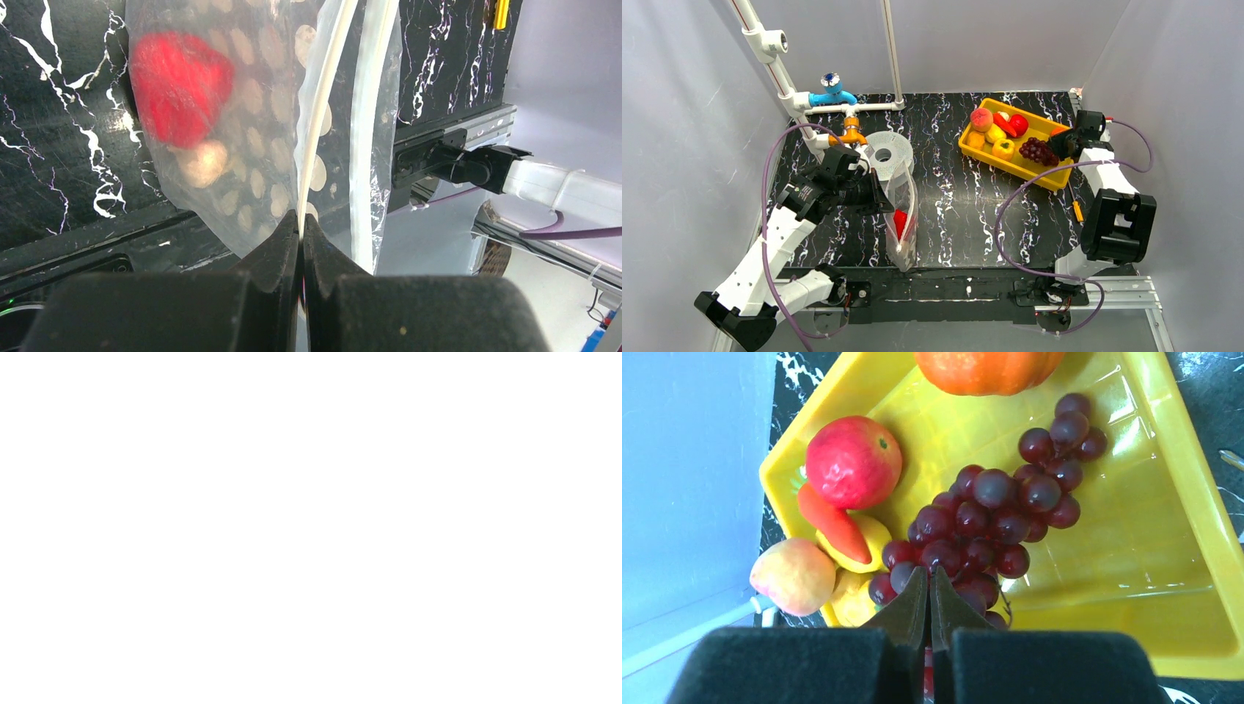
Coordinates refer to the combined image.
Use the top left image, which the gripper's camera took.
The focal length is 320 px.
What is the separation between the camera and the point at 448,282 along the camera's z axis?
0.109 ft

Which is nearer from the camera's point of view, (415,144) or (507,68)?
(415,144)

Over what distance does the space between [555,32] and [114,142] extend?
2.524 ft

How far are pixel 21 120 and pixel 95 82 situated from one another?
60 millimetres

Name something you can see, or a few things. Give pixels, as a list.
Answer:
- pale zipper (318, 110)

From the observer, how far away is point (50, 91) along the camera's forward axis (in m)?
0.249

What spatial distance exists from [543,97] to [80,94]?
0.795 m

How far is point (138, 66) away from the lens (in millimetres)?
259

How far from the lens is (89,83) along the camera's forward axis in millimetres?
261

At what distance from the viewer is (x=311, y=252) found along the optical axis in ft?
0.310

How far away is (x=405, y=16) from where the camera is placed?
43.2 centimetres

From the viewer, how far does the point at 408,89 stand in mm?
490

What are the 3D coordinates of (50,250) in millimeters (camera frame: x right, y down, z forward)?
(-235, 65, 289)

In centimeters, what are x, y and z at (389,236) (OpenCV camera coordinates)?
(16.2, 11.0, 60.9)

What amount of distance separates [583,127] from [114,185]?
80.1cm

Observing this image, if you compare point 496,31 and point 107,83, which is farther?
point 496,31

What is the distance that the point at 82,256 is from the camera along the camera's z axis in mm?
307

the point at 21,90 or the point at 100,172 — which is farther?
the point at 100,172
